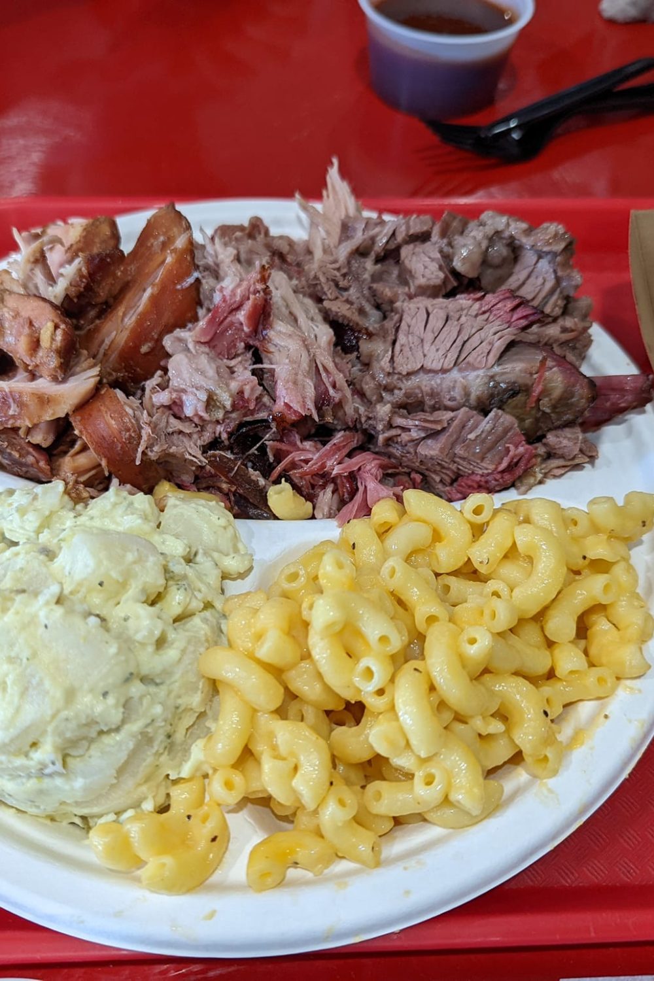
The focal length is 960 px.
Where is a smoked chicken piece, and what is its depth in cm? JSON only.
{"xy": [148, 302], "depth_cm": 34.5}
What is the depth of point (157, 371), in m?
0.352
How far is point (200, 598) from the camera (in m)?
0.308
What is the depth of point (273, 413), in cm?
34.2
